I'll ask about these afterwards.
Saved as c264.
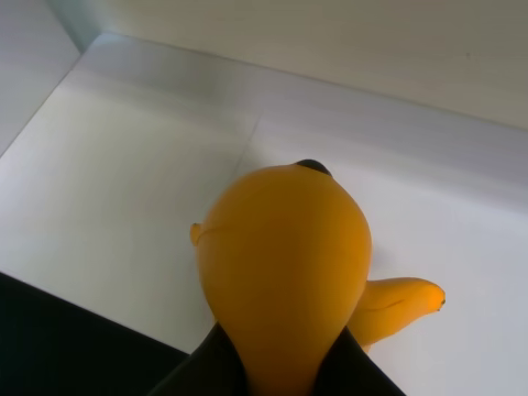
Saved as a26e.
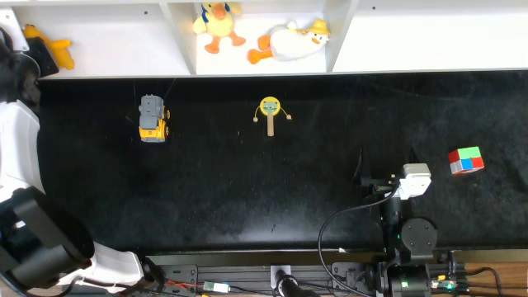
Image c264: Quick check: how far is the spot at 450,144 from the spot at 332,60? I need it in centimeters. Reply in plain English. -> Going straight from the spot at 450,144 to the spot at 332,60 covers 9.3 cm.
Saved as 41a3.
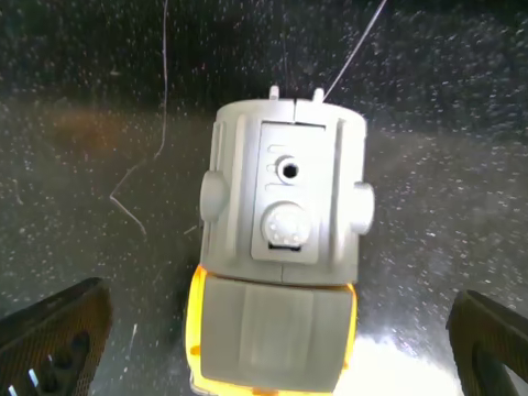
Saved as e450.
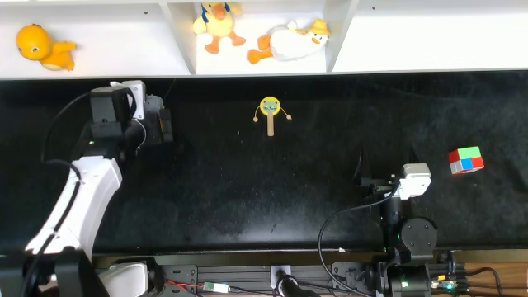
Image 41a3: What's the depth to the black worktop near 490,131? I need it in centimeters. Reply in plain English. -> The black worktop near 490,131 appears at a camera distance of 16.9 cm.
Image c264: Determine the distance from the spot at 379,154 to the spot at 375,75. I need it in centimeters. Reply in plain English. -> From the spot at 379,154 to the spot at 375,75 it is 5.4 cm.
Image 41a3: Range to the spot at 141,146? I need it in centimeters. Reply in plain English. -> Looking through the camera, the spot at 141,146 is about 16.5 cm away.
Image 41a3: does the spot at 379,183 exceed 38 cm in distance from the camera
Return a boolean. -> false
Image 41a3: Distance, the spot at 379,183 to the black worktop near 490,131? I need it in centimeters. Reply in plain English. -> The distance of the spot at 379,183 from the black worktop near 490,131 is about 5.9 cm.
